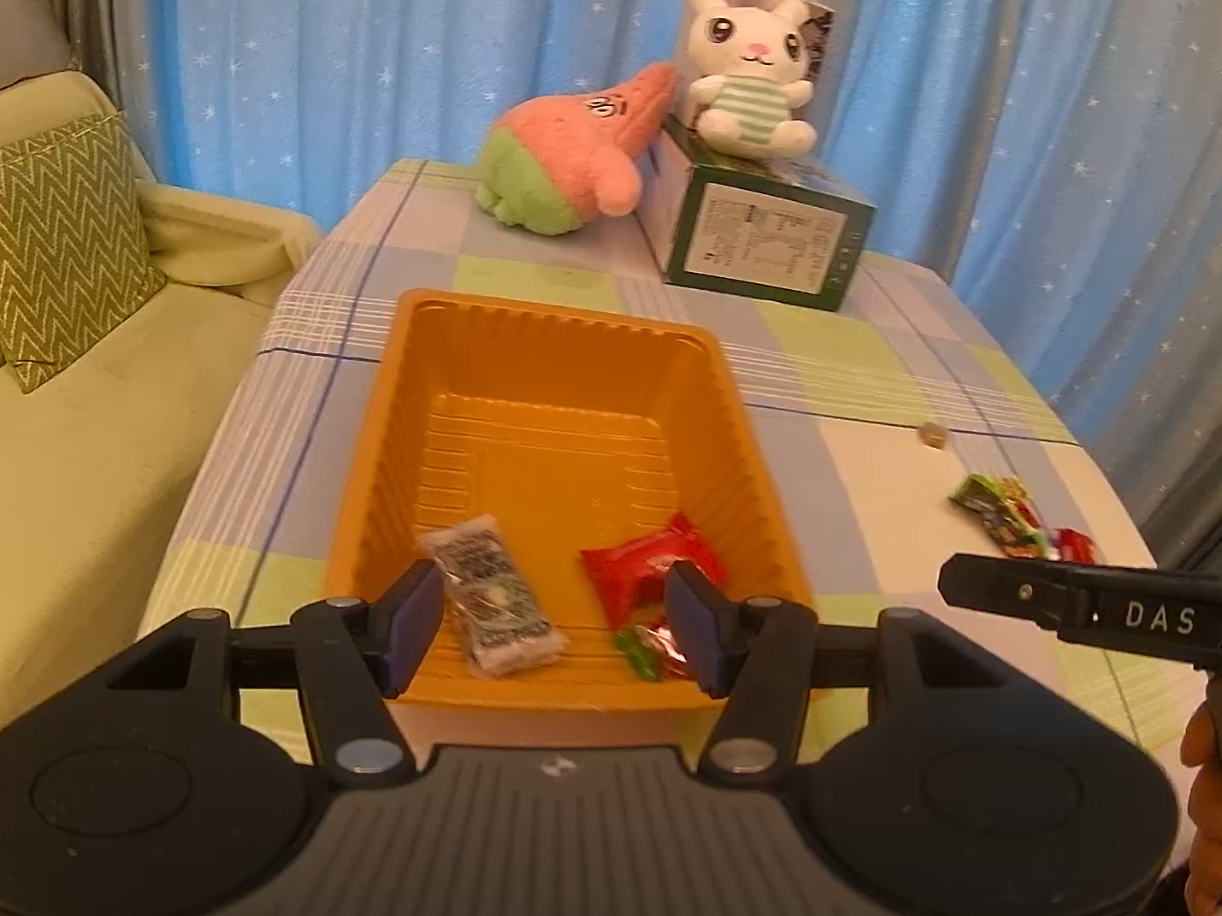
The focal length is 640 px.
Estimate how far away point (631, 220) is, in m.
0.724
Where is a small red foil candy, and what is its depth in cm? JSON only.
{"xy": [628, 573], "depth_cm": 31.6}
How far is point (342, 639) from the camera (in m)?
0.087
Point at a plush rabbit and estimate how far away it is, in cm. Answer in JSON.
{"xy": [752, 56], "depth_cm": 51.5}
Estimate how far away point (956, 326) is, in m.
0.701
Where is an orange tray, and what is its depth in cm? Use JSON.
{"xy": [575, 427], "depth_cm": 43.3}
